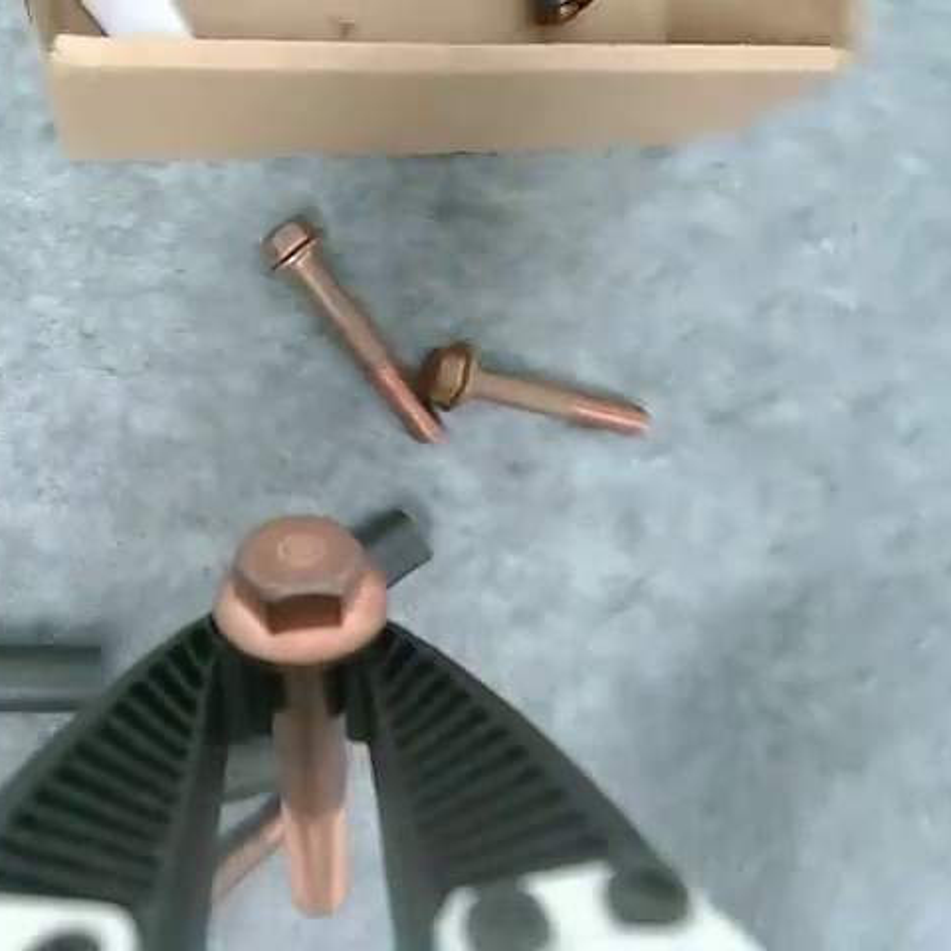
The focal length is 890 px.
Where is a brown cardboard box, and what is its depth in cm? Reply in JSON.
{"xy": [413, 94], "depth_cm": 20.5}
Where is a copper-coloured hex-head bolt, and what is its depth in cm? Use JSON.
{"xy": [300, 595], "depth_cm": 11.3}
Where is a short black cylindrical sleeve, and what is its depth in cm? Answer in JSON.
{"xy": [30, 674], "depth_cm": 23.2}
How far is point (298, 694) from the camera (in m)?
0.12
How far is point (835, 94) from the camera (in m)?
0.30
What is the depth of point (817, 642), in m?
0.32
